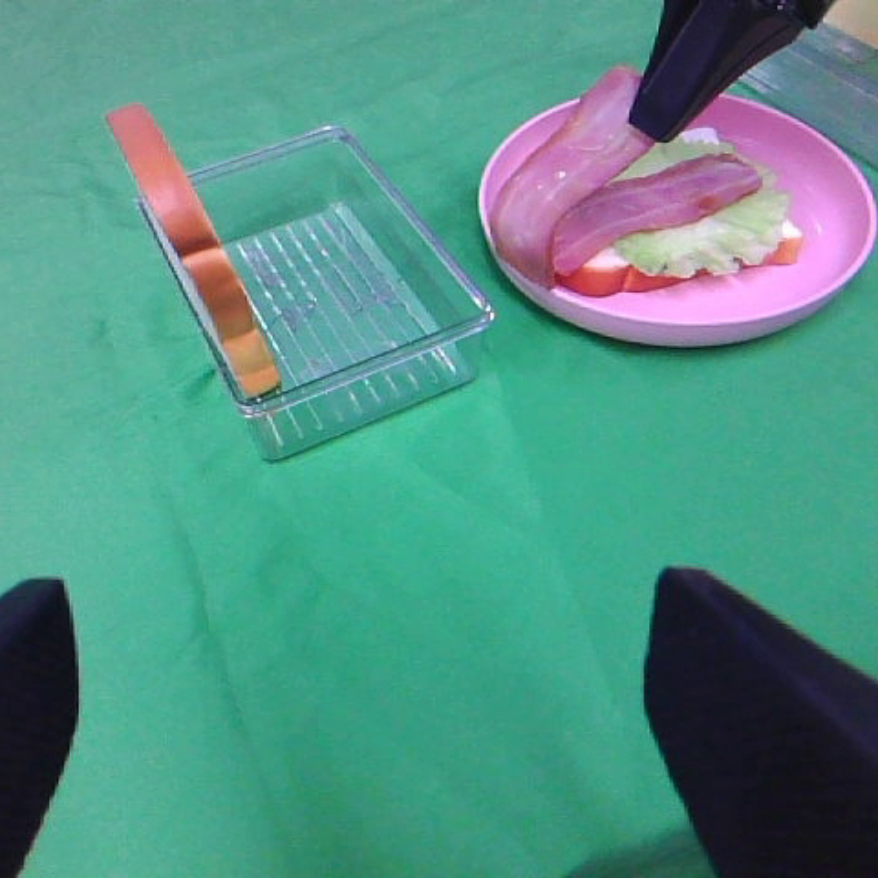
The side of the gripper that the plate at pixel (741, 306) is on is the right.
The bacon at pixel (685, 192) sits 42.9 cm from the gripper's fingertips.
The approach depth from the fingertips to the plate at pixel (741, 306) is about 36.5 cm.
